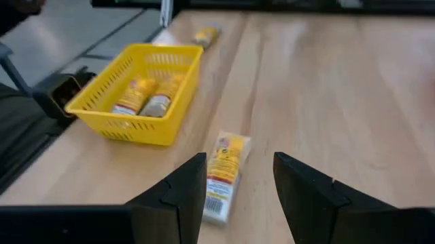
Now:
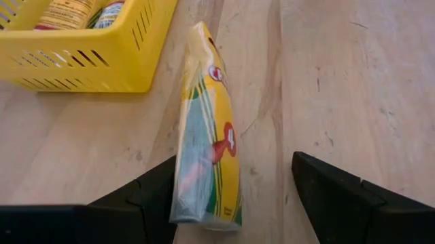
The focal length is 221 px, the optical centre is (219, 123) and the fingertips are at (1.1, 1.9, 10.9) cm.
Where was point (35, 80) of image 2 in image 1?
[111, 133]
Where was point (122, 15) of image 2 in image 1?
[170, 110]
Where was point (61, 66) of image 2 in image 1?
[125, 128]
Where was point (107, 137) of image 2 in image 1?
[144, 169]
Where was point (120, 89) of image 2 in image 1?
[155, 142]
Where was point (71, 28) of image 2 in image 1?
[134, 106]
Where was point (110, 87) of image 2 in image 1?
[150, 141]
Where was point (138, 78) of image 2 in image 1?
[167, 138]
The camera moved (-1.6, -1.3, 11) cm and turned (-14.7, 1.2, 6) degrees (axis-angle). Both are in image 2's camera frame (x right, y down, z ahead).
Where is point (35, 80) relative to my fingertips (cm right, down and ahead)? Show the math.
Match in image 1: (111, 133)
Lens distortion: small
With the camera's turn undone = (111, 133) rotated by (14.7, -1.2, -6) degrees = (102, 87)
Shift in x = 102 - 35 = 67 px
Pixels from centre = 102 - 219 = -117 px
Depth = (focal length * move right - pixels from centre * move ahead) / shift = (221 * (-1.6) - (-117) * 11) / 67 = (-353.6 - (-1287)) / 67 = 933.4 / 67 = 13.9 cm
Right of the camera = (x - centre x) * depth / focal length = (35 - 219) * 13.9 / 221 = -11.6 cm
Down from the camera = (y - centre y) * depth / focal length = (80 - 123) * 13.9 / 221 = -2.7 cm
From the fingertips = (right, down, depth) - fingertips = (-11.6, -2.7, 13.9) - (1.1, 1.9, 10.9) = (-12.7, -4.6, 3.0) cm
Is that point where the fingertips would close? no
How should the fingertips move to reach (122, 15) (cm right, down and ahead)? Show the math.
Match in image 1: (170, 110)
Lens distortion: small
With the camera's turn undone = (170, 110) rotated by (14.7, -1.2, -6) degrees = (158, 57)
Shift in y = 57 - 15 = 42 px
Pixels from centre = 57 - 123 = -66 px
Depth = (focal length * move down - pixels from centre * move ahead) / shift = (221 * (-1.3) - (-66) * 11) / 42 = (-287.3 - (-726)) / 42 = 438.7 / 42 = 10.4 cm
Right of the camera = (x - centre x) * depth / focal length = (122 - 219) * 10.4 / 221 = -4.6 cm
Down from the camera = (y - centre y) * depth / focal length = (15 - 123) * 10.4 / 221 = -5.1 cm
From the fingertips = (right, down, depth) - fingertips = (-4.6, -5.1, 10.4) - (1.1, 1.9, 10.9) = (-5.7, -7.0, -0.5) cm
Is that point where the fingertips would close? no
